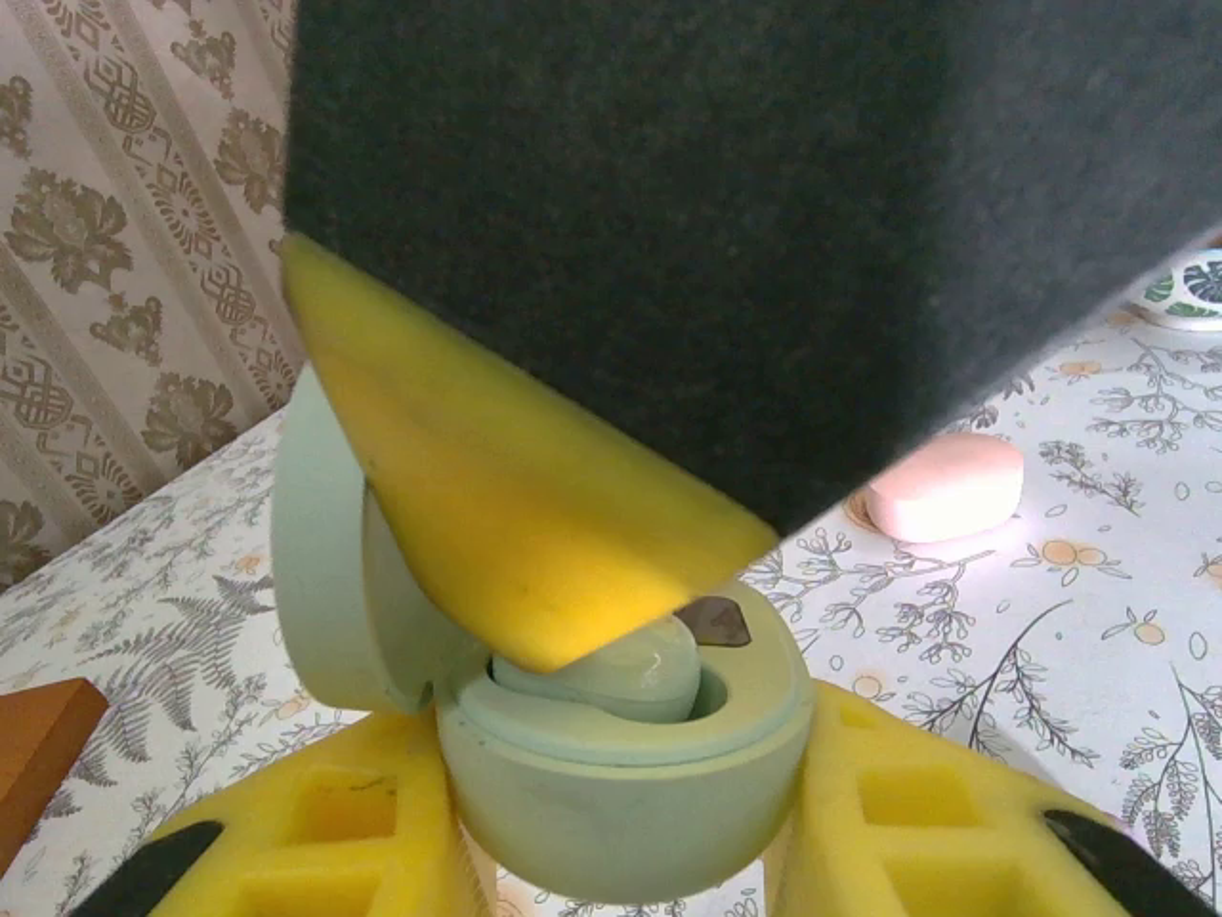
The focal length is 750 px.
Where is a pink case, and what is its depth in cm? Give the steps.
Location: (946, 488)
Edges: (865, 504), (1022, 472)
Size in pixels = √((1022 - 865)² + (504 - 472)²) = 160 px
Actual size ≈ 5.8 cm
Distance = focal length × actual size / size in pixels = 750 × 5.8 / 160 = 27.2 cm
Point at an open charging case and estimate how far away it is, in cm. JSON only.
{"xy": [631, 774], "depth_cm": 6.0}
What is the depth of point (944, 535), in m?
0.28
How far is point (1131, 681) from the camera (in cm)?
22.2
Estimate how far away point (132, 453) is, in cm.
49.1
